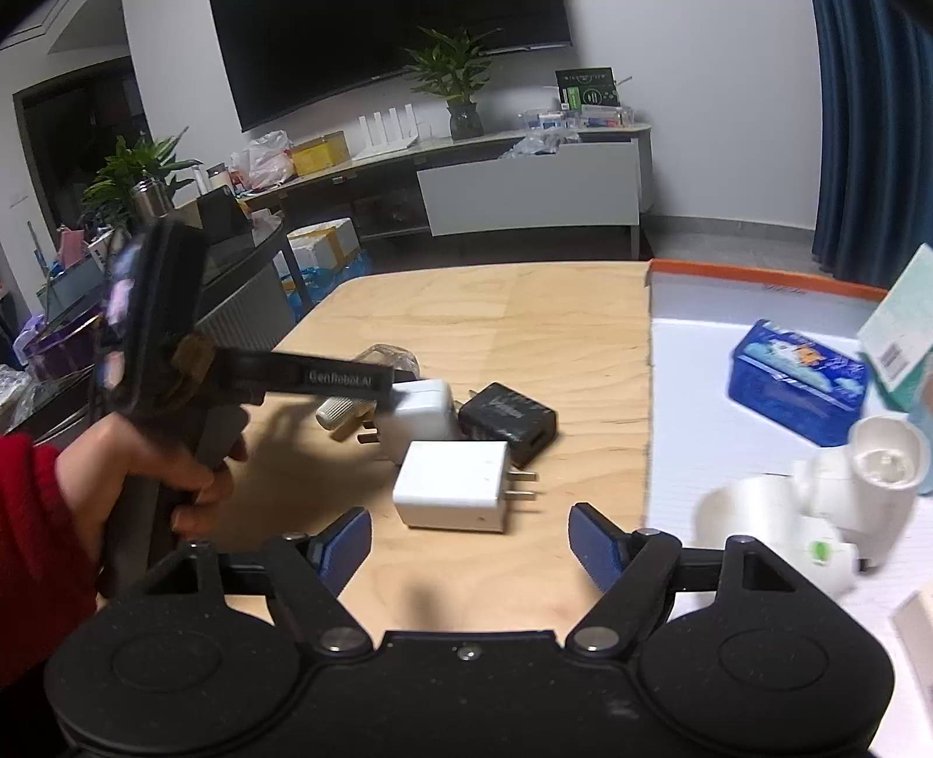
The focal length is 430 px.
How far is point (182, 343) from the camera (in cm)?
14.2
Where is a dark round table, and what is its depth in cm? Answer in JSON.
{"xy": [245, 274], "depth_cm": 51.0}
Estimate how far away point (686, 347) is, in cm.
26.8
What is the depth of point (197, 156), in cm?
150.1
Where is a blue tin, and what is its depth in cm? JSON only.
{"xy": [796, 382], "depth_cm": 18.1}
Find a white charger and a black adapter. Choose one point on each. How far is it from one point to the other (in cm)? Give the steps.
White charger: pixel (423, 417), depth ≈ 21.5 cm
Black adapter: pixel (506, 420), depth ≈ 22.1 cm
Offset across the image ≈ 4.2 cm
Depth offset = 22.1 − 21.5 = 0.6 cm
Straight-line distance = √(offset across the image² + depth offset²) = √(4.2² + 0.6²) = 4.2 cm
